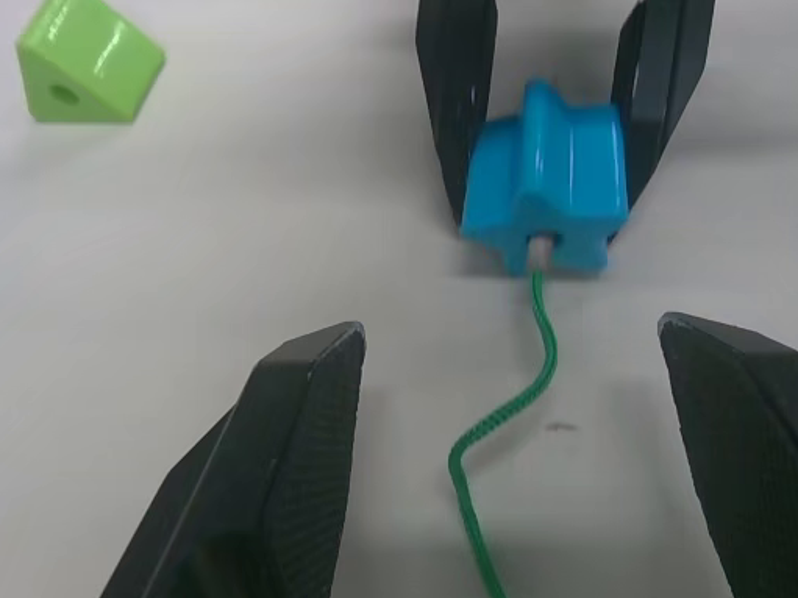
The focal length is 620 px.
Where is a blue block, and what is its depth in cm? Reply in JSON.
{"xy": [545, 174], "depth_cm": 11.4}
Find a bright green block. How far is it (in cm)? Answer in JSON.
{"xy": [91, 69], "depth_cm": 17.0}
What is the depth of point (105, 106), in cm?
17.5
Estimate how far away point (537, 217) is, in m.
0.116
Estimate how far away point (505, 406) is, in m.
0.117
